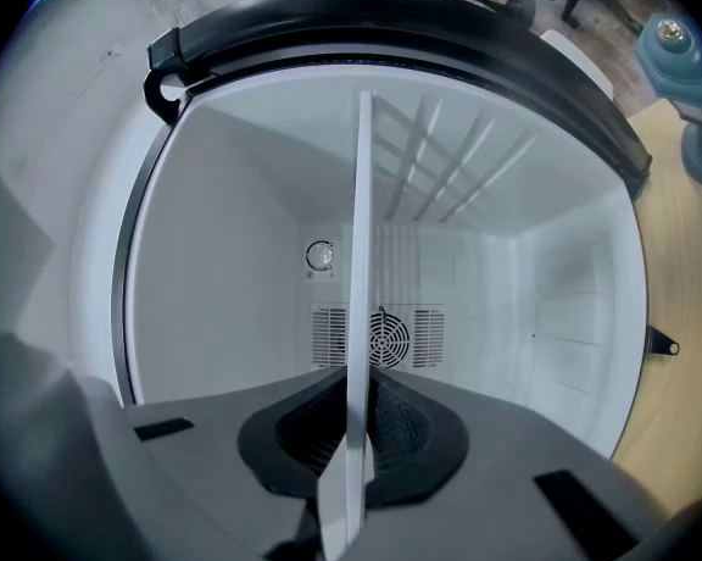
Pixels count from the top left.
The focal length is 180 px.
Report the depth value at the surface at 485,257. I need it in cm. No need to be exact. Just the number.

26

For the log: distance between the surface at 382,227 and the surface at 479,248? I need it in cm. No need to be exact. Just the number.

16

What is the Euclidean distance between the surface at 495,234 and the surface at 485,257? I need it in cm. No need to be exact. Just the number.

4

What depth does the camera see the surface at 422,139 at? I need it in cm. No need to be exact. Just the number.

11

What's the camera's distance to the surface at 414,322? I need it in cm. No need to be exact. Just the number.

26

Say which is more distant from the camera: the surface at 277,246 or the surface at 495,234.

surface at 495,234

